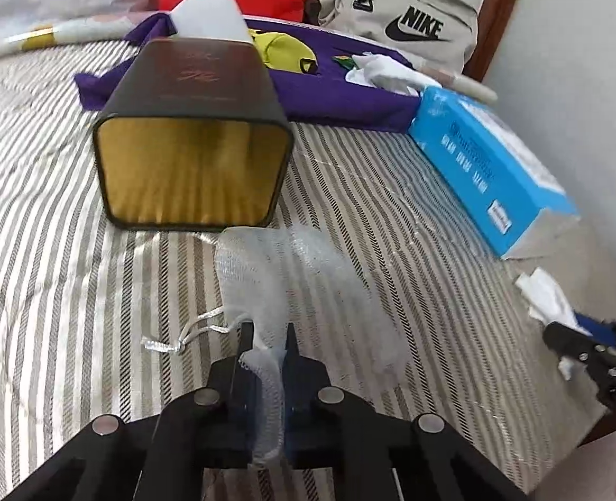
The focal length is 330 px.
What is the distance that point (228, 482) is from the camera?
8.9 centimetres

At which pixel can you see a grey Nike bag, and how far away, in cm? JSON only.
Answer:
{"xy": [403, 20], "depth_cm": 42.5}

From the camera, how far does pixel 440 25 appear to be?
44.4 cm

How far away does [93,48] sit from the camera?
276 millimetres

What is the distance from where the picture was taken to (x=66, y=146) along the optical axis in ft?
0.54

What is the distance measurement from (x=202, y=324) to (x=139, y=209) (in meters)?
0.06

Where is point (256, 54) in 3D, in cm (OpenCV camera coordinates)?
(-2.8, -12.1, 17.2)

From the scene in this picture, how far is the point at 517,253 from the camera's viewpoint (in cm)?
20.9

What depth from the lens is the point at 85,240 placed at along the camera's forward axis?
12.8cm

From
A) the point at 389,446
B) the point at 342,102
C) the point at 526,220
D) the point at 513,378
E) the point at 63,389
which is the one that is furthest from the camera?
the point at 342,102

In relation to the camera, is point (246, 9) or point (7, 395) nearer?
point (7, 395)

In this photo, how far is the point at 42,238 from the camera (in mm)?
120

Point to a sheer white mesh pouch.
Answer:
(296, 285)

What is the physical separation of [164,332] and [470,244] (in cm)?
20.1

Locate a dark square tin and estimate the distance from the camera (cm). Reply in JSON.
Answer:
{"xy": [190, 141], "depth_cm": 11.3}

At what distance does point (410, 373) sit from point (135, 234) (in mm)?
146

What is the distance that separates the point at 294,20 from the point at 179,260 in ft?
1.54

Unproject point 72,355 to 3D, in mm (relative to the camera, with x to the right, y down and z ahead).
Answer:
(-89, 41, 97)

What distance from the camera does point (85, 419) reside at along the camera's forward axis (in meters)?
0.08

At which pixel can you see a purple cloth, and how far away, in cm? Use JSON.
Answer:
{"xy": [322, 89], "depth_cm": 23.2}

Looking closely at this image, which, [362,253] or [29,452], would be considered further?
[362,253]
